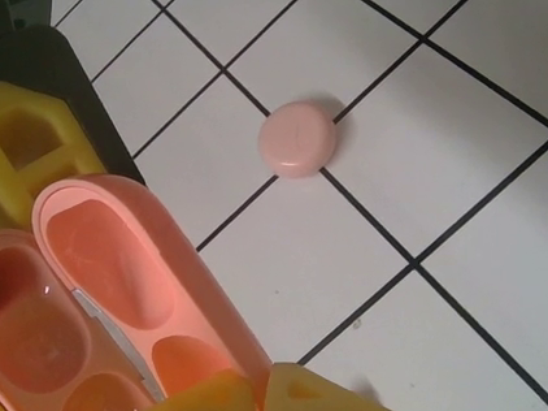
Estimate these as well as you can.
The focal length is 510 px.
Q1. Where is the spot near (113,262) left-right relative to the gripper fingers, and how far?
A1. Left: 27 mm

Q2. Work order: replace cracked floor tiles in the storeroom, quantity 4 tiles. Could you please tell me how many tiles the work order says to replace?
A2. The work order says to replace 4 tiles.

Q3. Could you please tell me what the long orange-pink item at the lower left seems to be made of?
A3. It seems to be made of smooth plastic.

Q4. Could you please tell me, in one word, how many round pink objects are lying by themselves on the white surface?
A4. One

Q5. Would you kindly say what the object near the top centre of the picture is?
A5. A small, rounded pink object

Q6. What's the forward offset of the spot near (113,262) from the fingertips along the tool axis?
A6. 11 mm

